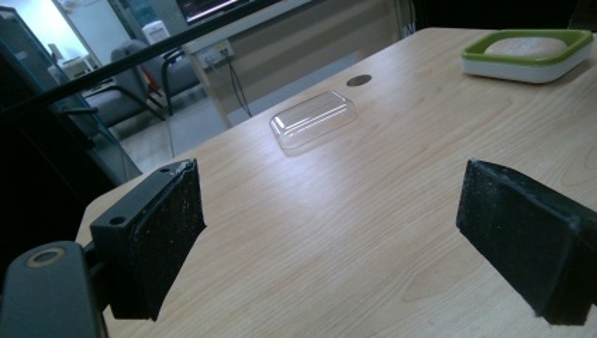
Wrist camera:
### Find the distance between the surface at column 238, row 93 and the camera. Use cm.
I'd say 159.9 centimetres.

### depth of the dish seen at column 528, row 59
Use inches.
Somewhere near 14.6 inches.

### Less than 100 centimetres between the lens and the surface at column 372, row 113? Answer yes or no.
yes

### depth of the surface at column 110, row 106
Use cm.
Approximately 270.3 centimetres.

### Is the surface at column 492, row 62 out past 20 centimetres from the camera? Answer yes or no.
yes

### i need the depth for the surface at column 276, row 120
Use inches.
About 21.2 inches from the camera.

